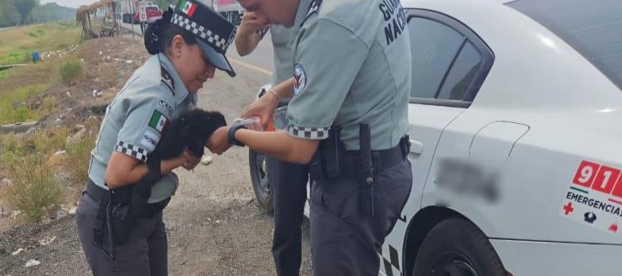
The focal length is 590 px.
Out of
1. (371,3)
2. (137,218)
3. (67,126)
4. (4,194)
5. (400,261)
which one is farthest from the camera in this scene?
(67,126)

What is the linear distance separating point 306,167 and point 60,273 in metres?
2.11

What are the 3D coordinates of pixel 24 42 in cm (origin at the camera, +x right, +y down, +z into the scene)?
(-3401, -1137, 6969)

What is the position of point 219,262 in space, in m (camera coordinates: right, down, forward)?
(-0.59, 0.80, 3.80)

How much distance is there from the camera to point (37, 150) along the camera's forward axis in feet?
31.2

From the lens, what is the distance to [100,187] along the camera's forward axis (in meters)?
2.06

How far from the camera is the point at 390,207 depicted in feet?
6.50

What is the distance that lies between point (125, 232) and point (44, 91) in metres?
17.8

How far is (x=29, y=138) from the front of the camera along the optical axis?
10.7 meters

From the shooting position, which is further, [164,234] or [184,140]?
[164,234]

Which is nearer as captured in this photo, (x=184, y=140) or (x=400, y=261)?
(x=184, y=140)

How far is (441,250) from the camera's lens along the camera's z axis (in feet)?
7.45

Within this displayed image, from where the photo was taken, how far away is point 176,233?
4.38m

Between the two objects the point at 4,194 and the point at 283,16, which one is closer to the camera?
the point at 283,16

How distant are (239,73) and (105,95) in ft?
9.74

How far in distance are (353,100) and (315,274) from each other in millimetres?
627

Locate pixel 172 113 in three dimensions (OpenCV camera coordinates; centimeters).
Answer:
(-47, -8, 198)

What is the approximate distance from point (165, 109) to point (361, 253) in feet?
2.64

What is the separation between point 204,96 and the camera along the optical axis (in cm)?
1083

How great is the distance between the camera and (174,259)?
3.93m

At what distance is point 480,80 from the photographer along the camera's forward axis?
2.33 meters

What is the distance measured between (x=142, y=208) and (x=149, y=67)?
0.49 metres

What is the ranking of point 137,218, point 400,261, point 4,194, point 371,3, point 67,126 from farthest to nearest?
point 67,126 → point 4,194 → point 400,261 → point 137,218 → point 371,3
